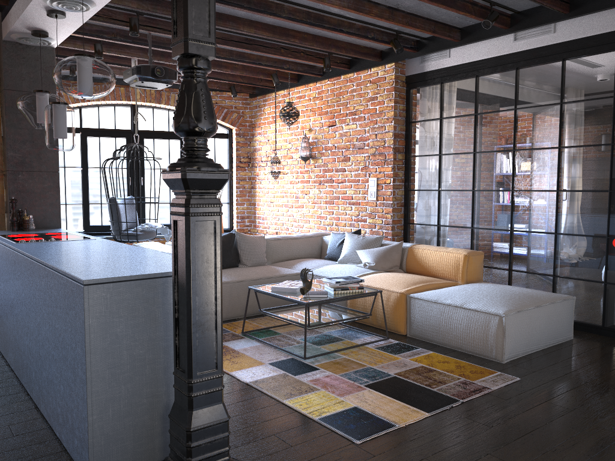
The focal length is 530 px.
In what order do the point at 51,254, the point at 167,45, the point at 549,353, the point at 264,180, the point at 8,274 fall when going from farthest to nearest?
the point at 264,180, the point at 167,45, the point at 549,353, the point at 8,274, the point at 51,254

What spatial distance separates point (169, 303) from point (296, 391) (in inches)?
46.3

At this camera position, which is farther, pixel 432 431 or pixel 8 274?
pixel 8 274

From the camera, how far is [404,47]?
17.5 feet

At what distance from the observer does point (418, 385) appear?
3.24 meters

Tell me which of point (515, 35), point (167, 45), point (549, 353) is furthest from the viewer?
point (167, 45)

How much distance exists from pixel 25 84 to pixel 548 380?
15.2ft

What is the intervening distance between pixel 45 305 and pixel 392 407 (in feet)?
6.13

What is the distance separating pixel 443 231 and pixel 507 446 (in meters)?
3.34

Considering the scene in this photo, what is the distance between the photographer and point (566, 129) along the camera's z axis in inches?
179

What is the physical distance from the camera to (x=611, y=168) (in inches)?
169

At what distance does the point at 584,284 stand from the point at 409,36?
287cm

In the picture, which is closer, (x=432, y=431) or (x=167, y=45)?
(x=432, y=431)

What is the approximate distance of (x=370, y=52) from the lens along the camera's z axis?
18.9 feet

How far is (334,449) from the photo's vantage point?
2.46 m

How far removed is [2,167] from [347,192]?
3.65 m

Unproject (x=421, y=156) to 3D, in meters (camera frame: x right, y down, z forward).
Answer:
(1.24, -0.84, 5.82)

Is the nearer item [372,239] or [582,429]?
[582,429]

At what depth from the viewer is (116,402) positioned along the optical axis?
7.13 ft

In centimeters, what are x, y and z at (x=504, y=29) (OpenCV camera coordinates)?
(174, -180, 470)

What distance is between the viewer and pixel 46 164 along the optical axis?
15.2ft

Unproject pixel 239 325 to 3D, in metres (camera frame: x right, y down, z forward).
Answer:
(-0.59, 0.80, 4.64)

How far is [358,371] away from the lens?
3.47 meters
